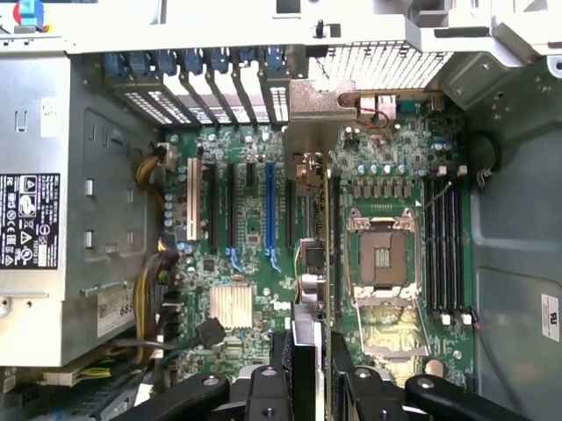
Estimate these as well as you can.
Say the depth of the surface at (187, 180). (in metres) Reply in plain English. That's 0.369m.
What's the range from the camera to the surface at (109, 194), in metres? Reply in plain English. It's about 0.282m away.
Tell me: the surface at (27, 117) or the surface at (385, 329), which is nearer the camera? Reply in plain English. The surface at (27, 117) sits closer.
